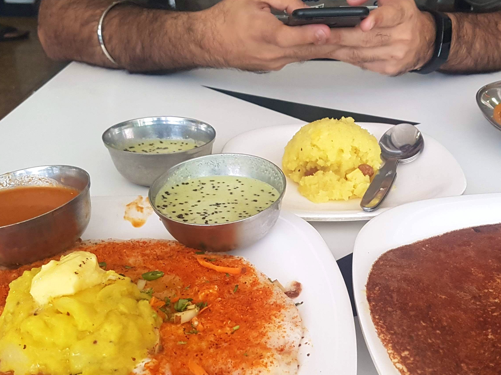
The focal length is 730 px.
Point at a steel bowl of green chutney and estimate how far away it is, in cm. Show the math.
Location: (219, 199)
Endpoints: (152, 206), (283, 192)
Span in pixels = √((283 - 152)² + (206 - 192)²) = 132 px
True span ≈ 8.6 cm
Distance from the camera = focal length × true span / span in pixels = 730 × 8.6 / 132 = 47.6 cm
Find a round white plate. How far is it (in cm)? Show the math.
Location: (404, 191)
Endpoints: (223, 151), (464, 185)
Span in pixels = √((464 - 223)² + (185 - 151)²) = 243 px
True span ≈ 18.2 cm
Distance from the camera = focal length × true span / span in pixels = 730 × 18.2 / 243 = 54.7 cm
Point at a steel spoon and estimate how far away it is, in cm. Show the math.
Location: (392, 156)
Endpoints: (366, 210), (411, 125)
Span in pixels = √((411 - 366)² + (210 - 125)²) = 96 px
True span ≈ 7.5 cm
Distance from the camera = focal length × true span / span in pixels = 730 × 7.5 / 96 = 57.0 cm
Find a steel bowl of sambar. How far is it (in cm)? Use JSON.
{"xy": [20, 214], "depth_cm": 44.7}
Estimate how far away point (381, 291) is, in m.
0.406
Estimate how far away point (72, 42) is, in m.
0.735
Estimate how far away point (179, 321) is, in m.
0.401
